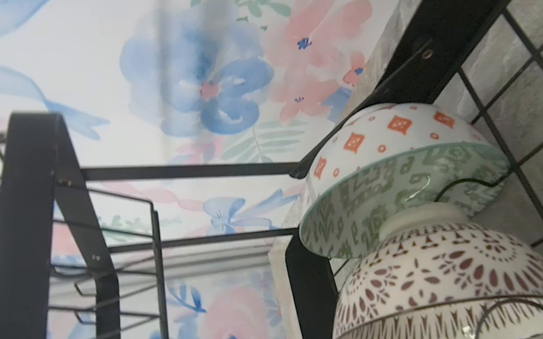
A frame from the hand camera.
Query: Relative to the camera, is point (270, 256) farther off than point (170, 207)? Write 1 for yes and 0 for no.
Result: 1
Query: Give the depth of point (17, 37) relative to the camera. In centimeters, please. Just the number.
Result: 30.8
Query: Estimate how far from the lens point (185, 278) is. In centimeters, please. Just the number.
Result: 68.3
